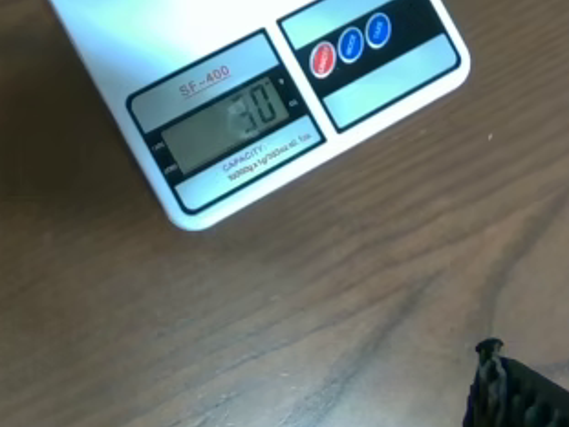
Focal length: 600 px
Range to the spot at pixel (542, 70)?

It's roughly 294 mm from the lens.

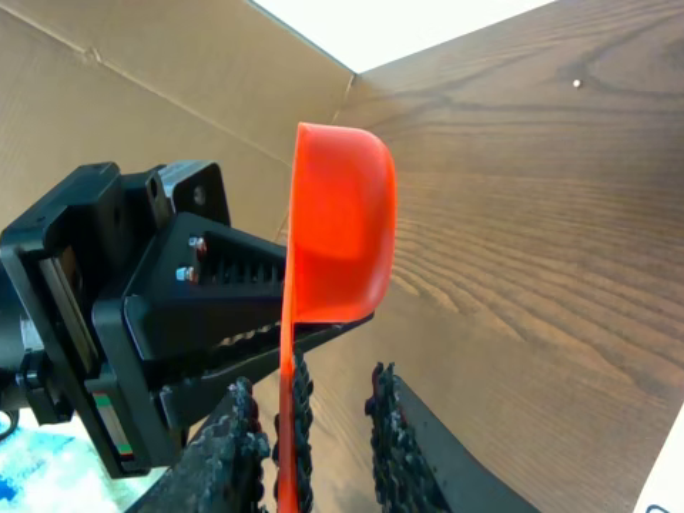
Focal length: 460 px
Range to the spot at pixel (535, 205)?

It's roughly 422 mm from the lens.

